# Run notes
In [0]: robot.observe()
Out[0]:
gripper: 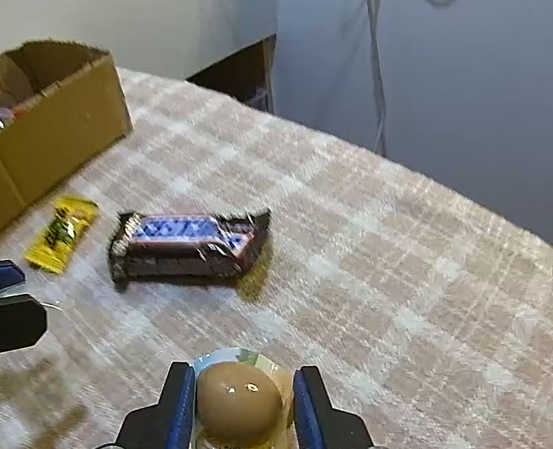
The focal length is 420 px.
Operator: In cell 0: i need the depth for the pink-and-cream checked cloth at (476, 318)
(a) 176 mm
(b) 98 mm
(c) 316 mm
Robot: a
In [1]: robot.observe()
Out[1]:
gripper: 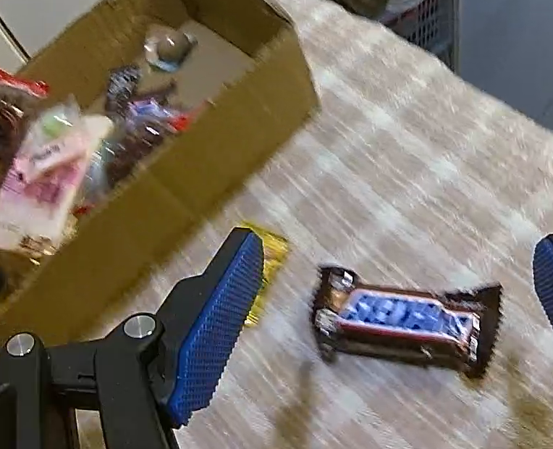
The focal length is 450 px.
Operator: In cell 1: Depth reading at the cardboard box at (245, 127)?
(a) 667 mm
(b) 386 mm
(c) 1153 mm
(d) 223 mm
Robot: d
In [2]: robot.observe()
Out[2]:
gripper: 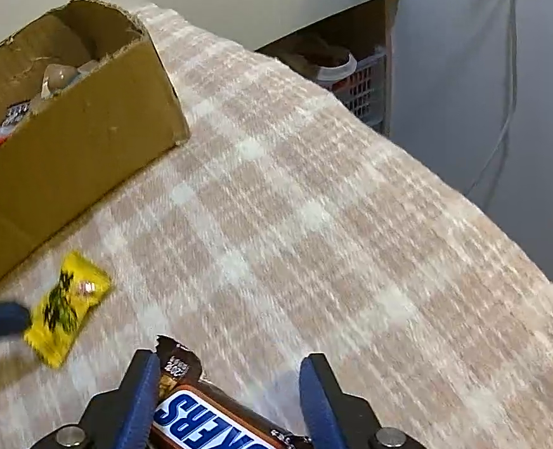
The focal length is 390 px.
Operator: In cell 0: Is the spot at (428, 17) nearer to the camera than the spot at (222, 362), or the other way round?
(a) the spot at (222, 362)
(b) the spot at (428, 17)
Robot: a
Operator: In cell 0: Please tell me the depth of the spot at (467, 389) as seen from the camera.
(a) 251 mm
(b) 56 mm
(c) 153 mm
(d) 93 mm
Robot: c
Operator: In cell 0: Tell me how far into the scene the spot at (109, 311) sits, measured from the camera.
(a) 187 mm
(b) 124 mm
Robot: a
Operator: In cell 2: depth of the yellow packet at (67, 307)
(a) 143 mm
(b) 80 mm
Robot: a
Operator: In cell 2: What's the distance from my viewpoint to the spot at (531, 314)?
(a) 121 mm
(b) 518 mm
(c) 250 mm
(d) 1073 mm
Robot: a
